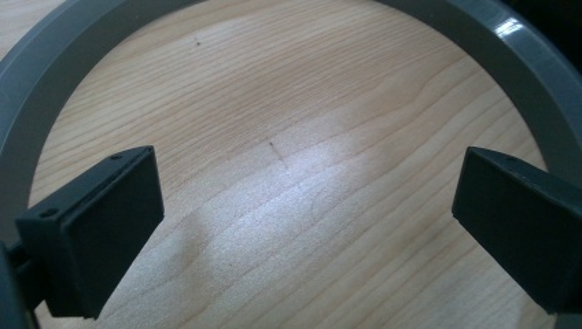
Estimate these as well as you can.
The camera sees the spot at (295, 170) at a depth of 13.0 centimeters.
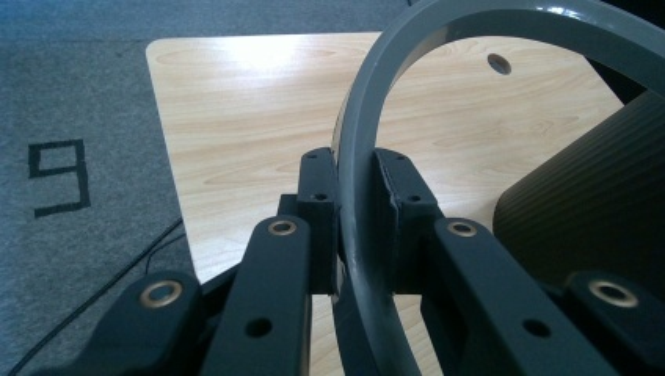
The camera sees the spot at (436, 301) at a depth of 7.7 centimeters.
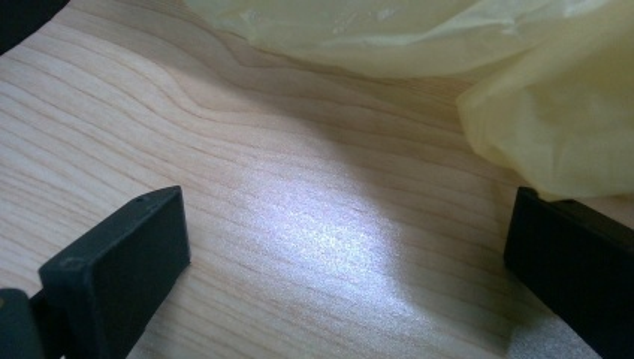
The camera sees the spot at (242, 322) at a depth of 9.0 centimeters.
